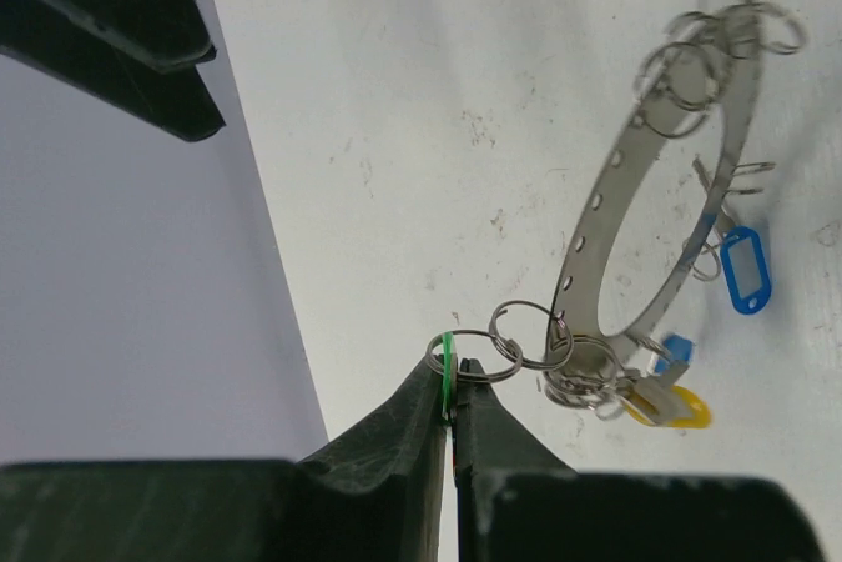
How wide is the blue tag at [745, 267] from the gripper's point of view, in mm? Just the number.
21
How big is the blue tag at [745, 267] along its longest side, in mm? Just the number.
46
